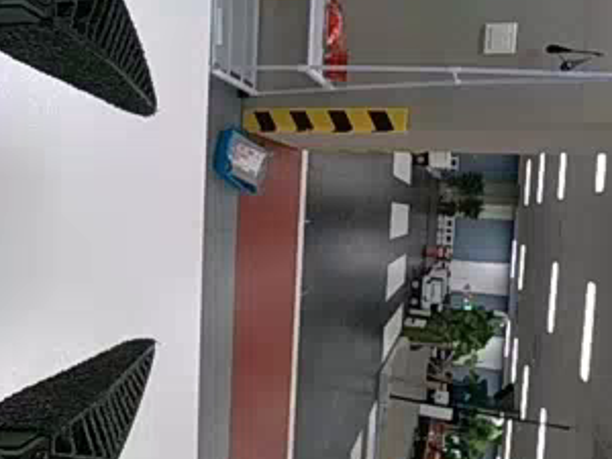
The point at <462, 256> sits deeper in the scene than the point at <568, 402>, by 6.5 m.
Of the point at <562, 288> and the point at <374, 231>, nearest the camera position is the point at <374, 231>.
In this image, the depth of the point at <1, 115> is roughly 0.3 m.
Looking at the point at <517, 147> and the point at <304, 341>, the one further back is the point at <304, 341>.
